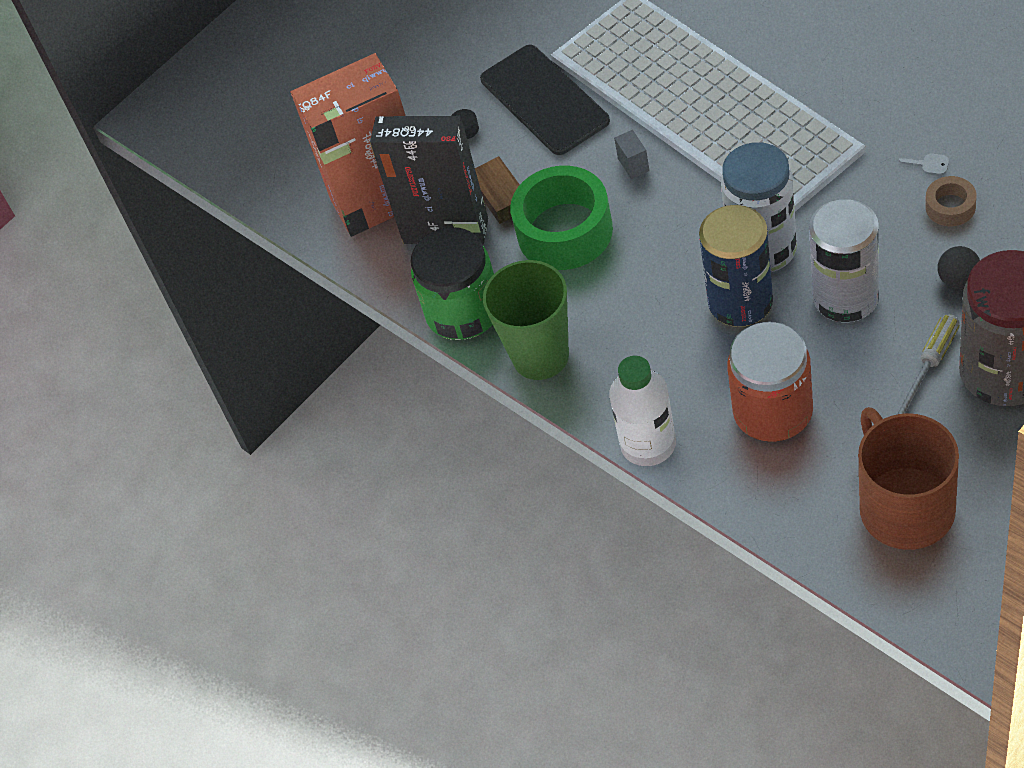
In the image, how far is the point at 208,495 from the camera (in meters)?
2.849

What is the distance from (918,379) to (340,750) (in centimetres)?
104.4

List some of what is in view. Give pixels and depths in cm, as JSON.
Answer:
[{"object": "box", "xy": [347, 137], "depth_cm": 202.2}]

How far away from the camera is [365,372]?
115.23 inches

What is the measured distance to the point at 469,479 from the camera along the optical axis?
109.97 inches

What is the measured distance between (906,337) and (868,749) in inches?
28.77

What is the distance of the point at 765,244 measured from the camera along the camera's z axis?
1.905m

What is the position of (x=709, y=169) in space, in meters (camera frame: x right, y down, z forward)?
(0.211, -0.229, 2.098)

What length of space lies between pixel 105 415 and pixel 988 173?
1.459 metres

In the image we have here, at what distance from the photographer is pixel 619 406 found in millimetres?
1847

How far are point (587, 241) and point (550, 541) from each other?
2.523 feet

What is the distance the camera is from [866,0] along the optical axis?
2211 millimetres

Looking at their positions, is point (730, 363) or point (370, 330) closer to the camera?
point (730, 363)

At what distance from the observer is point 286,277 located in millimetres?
2729

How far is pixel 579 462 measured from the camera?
278.0 centimetres

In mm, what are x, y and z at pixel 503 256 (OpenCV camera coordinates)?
(-9, -136, 2089)

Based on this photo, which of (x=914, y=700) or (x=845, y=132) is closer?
(x=845, y=132)

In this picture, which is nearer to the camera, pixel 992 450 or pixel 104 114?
pixel 992 450
